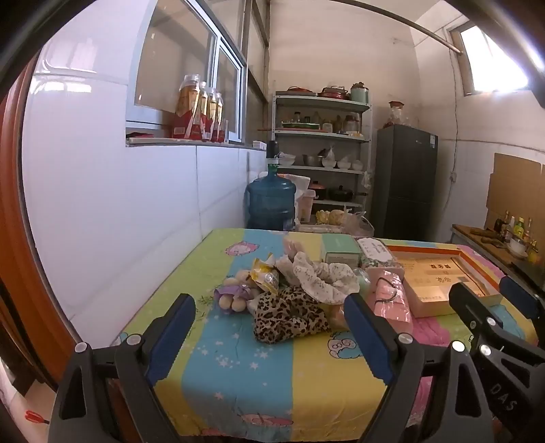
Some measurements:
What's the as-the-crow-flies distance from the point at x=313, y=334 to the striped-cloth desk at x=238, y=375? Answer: They're about 11.8 centimetres apart.
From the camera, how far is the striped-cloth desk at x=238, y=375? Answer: It's about 20.2 centimetres away.
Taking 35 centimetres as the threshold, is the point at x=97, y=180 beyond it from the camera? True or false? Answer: False
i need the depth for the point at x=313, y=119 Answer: Around 202.1 centimetres.
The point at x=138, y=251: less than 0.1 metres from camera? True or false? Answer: False
